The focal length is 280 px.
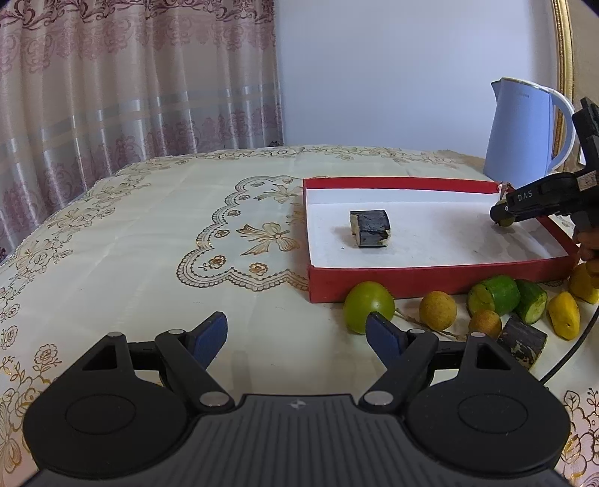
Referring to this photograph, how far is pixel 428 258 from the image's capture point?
0.249 metres

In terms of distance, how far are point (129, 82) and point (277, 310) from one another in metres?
0.862

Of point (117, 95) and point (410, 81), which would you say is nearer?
point (117, 95)

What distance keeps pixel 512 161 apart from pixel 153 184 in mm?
703

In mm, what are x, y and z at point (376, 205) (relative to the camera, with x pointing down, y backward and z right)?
(-55, -345, 100)

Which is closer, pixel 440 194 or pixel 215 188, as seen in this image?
pixel 440 194

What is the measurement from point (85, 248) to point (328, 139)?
3.803 feet

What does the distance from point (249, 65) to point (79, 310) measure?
122.0 centimetres

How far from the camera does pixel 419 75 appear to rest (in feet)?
2.987

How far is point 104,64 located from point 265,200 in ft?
2.482

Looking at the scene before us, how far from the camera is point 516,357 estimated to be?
12.7cm

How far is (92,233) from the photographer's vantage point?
32.1 cm

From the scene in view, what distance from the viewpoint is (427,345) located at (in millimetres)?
83

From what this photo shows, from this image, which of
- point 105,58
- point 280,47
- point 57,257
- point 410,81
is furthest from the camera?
point 280,47

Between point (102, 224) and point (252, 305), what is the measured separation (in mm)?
299

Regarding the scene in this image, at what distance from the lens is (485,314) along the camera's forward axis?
0.159m

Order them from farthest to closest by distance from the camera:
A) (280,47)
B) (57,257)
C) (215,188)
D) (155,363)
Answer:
(280,47) > (215,188) > (57,257) > (155,363)

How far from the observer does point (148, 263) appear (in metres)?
0.261

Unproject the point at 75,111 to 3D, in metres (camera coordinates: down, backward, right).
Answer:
(-0.375, -0.513, -0.606)

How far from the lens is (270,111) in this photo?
1.253 m

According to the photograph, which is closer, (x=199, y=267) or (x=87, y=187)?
(x=199, y=267)

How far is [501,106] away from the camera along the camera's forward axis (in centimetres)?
39.6

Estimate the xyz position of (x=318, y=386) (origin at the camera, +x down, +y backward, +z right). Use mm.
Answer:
(80, -150, 12)
